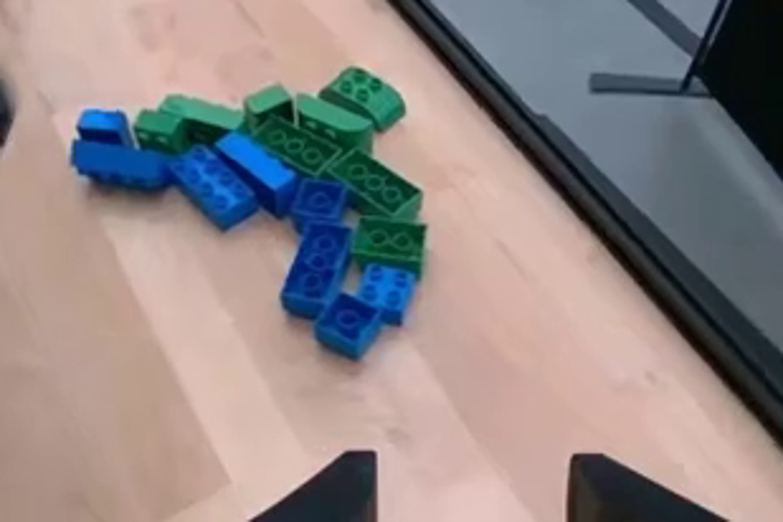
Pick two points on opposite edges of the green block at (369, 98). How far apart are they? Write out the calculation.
True span ≈ 5.8 cm
Edges: (335, 79), (401, 116)
Span in the image = sqrt((401 - 335)^2 + (116 - 79)^2) = 76 px
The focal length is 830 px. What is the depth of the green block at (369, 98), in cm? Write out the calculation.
Distance = focal length * true span / span in the image = 830 * 5.8 / 76 = 63.3 cm
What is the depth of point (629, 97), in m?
1.943
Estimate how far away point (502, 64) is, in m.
1.993
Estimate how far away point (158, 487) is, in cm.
47.6
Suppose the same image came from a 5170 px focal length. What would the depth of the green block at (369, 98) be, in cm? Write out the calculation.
Distance = focal length * true span / span in the image = 5170 * 5.8 / 76 = 394.6 cm
